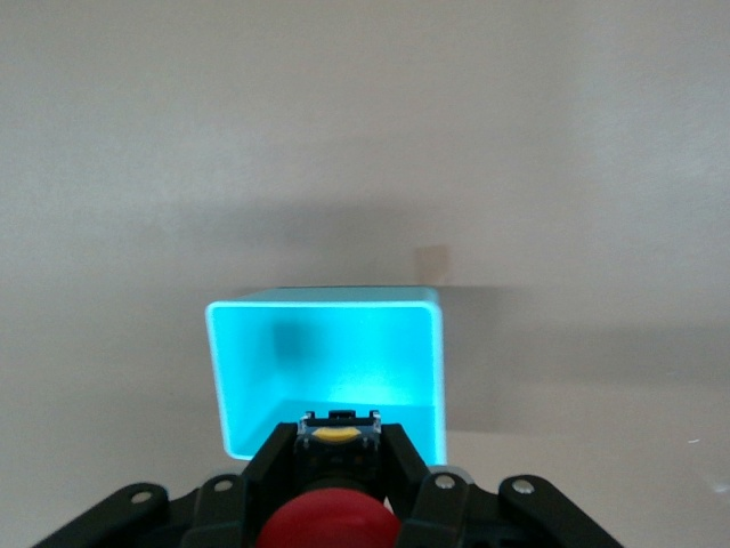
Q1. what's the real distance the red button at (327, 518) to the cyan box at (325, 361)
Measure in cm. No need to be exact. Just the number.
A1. 23

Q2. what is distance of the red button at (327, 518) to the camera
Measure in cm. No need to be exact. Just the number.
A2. 10

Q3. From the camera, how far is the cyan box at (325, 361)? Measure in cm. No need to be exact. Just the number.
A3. 34

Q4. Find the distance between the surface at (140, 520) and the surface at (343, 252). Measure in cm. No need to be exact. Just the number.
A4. 23

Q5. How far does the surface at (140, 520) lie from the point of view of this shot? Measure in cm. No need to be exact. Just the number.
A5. 10

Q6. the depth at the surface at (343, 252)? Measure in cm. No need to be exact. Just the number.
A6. 32

